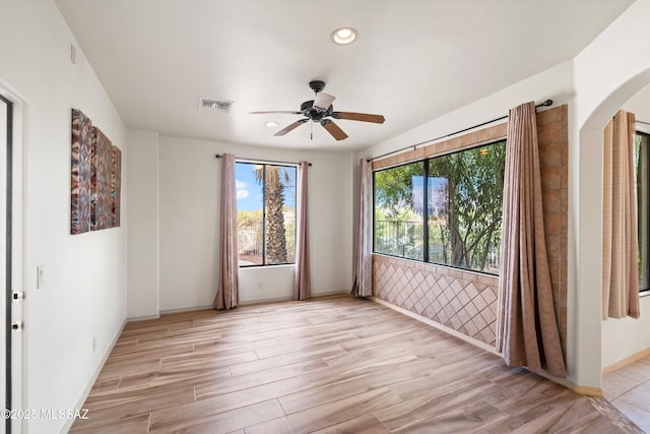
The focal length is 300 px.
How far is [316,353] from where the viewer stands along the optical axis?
10.3 feet

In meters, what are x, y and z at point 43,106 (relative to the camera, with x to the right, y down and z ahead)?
(-1.52, -0.60, 1.61)

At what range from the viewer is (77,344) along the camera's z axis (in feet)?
7.11

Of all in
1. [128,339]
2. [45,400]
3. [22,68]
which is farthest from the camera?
[128,339]

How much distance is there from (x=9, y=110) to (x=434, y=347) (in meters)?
3.79

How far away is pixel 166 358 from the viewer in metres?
3.04

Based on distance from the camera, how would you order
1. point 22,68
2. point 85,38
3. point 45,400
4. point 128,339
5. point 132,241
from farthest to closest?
point 132,241, point 128,339, point 85,38, point 45,400, point 22,68

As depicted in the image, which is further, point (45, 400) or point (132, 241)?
point (132, 241)

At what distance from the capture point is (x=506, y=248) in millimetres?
2768

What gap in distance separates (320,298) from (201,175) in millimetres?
2884

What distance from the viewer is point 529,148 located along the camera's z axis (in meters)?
2.62

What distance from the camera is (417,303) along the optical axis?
4.12 metres

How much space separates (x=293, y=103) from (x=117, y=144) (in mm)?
2154

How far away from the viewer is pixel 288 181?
5445 mm

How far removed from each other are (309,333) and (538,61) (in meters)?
3.53

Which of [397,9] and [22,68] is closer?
[22,68]

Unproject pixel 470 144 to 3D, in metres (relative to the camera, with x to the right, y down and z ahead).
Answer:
(1.63, -0.80, 3.34)

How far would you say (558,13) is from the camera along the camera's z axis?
72.7 inches

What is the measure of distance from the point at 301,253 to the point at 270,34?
3.76 metres

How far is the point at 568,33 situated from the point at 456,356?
2886mm

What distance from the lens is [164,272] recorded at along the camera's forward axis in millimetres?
4477

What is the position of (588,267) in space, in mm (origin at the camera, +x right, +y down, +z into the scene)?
(2069, 399, 2352)

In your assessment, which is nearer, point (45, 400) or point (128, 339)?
point (45, 400)
